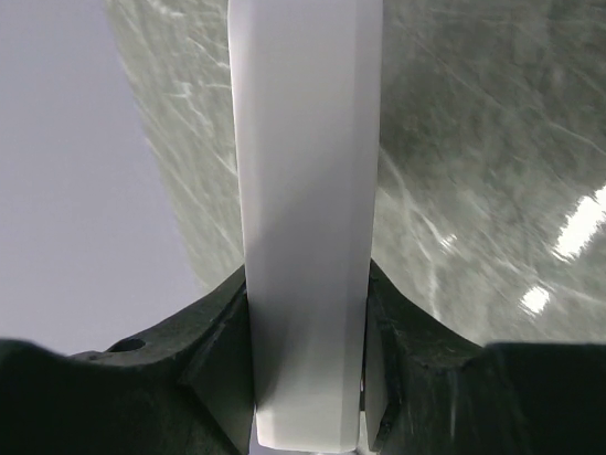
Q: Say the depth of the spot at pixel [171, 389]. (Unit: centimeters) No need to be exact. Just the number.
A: 6
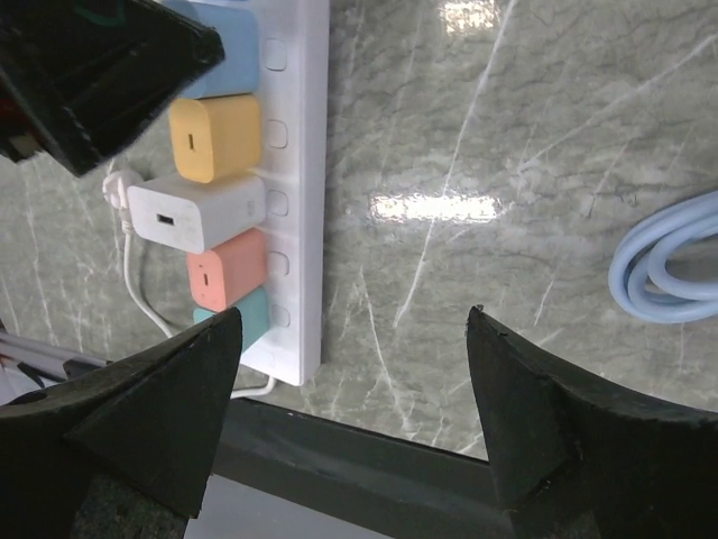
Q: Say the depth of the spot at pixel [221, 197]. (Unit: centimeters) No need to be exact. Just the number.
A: 24
